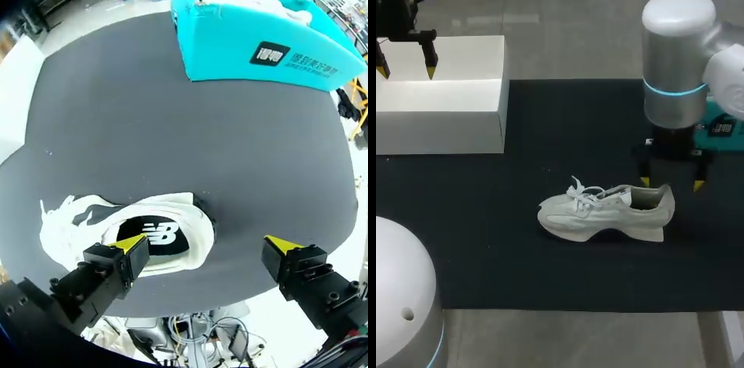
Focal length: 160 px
Report the depth value at the shoe @ (x=125, y=214). Answer in millimetres. Just the number.
=> 154
The point at (x=122, y=214) and the point at (x=93, y=69): which one is nearer to the camera?
=> point at (x=122, y=214)
Camera-to-point at (x=167, y=91) range, in millimetres? Just the number.
=> 241
Let me know the depth of the point at (x=195, y=170). Answer in millimetres. Just the number.
=> 239
Depth comparison between the point at (x=161, y=130) and the point at (x=220, y=310): which is farther?
=> point at (x=220, y=310)
Quick one: depth of the point at (x=91, y=118), in millimetres? Just the number.
=> 239
